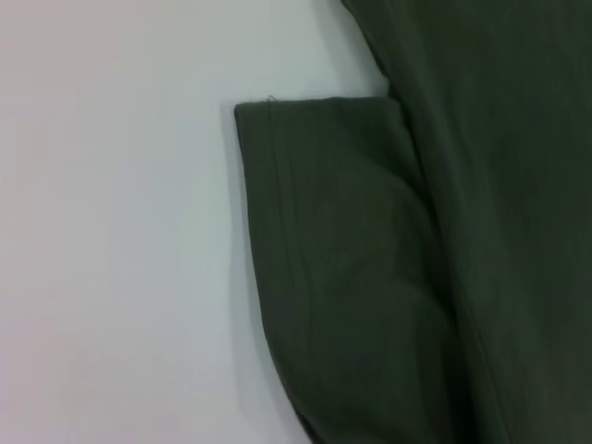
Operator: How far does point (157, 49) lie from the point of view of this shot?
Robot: About 22.8 centimetres from the camera.
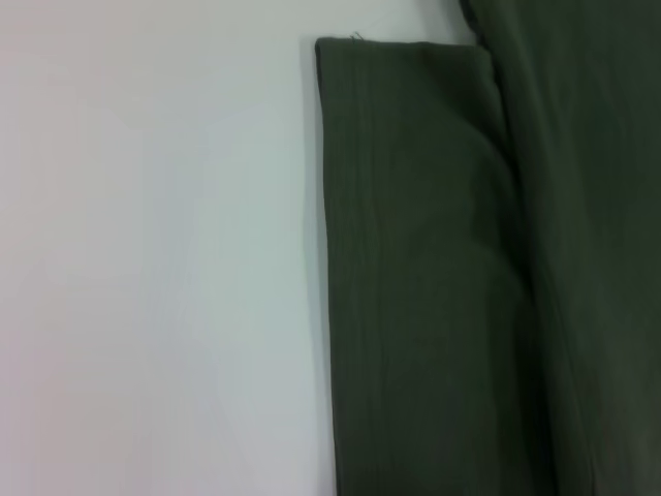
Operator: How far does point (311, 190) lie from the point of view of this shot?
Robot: About 21.8 centimetres from the camera.
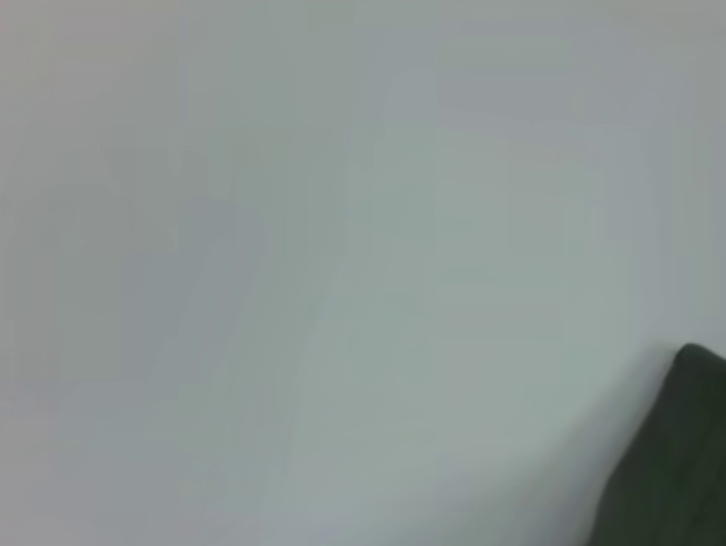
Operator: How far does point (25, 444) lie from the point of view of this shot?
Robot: About 25.1 centimetres from the camera.
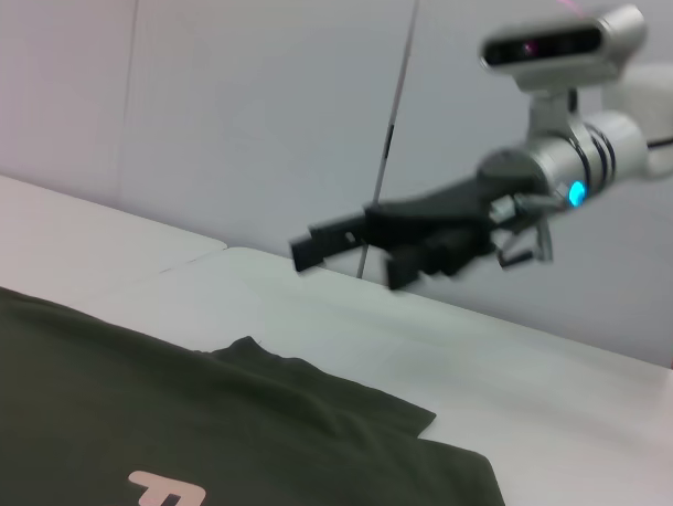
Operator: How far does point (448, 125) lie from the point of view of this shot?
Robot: About 81.9 centimetres from the camera.
